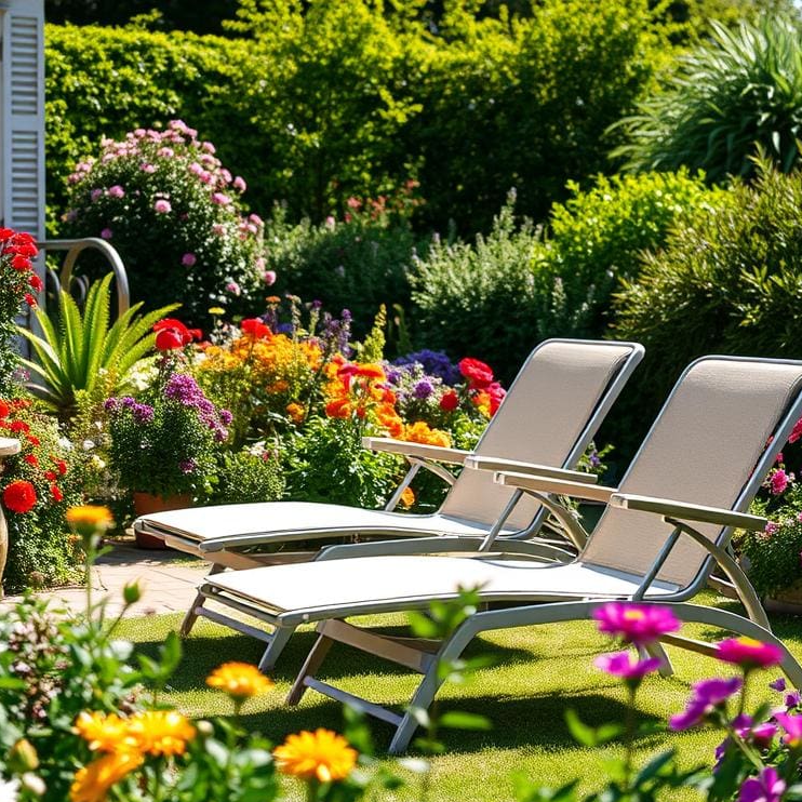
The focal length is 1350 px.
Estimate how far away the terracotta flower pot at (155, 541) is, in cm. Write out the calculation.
Endpoints: (132, 503), (192, 503)
Actual span ≈ 29.6 cm
Apparent span = 192 − 132 = 60 px
Distance = focal length × actual span ÷ apparent span = 1350 × 29.6 ÷ 60 = 666.0 cm
